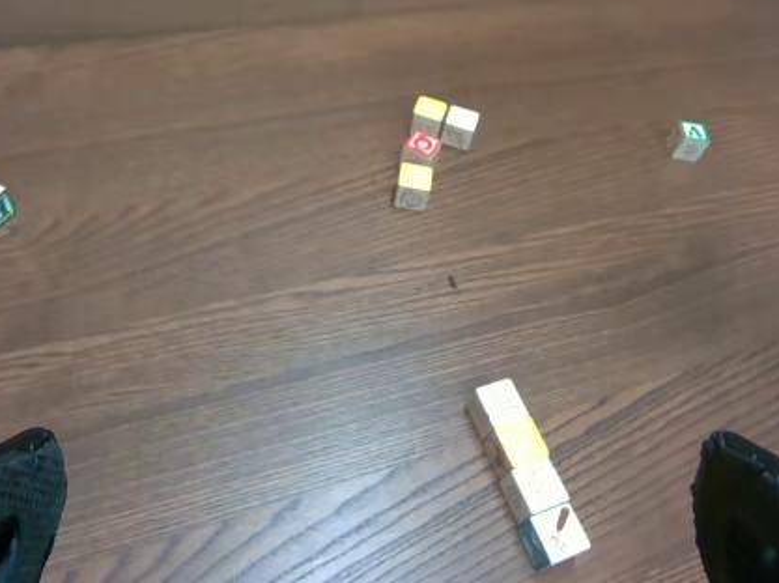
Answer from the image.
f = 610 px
For the jaws to reach the small wooden block located at <552, 535>, they need to travel 117 mm to the right, 263 mm down and 196 mm forward.
